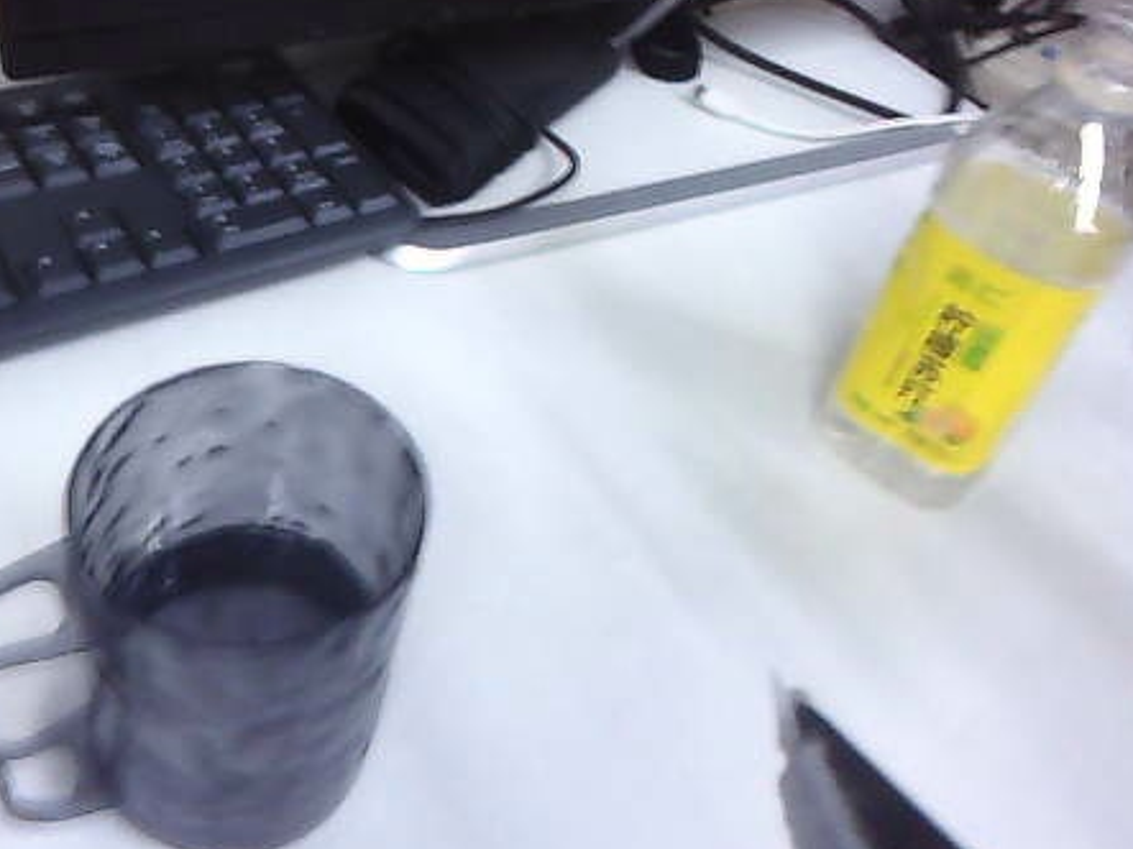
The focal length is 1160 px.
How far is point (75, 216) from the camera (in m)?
0.411
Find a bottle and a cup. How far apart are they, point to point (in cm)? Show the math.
Bottle: pixel (1049, 193), depth: about 32.6 cm
Cup: pixel (231, 568), depth: about 31.5 cm
Offset in the image plane: about 24.9 cm
Depth offset = 32.6 - 31.5 = 1.1 cm
Distance = sqrt(offset in the image plane^2 + depth offset^2) = sqrt(24.9^2 + 1.1^2) = 24.9 cm
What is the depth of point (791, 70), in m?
0.630
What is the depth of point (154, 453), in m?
0.276
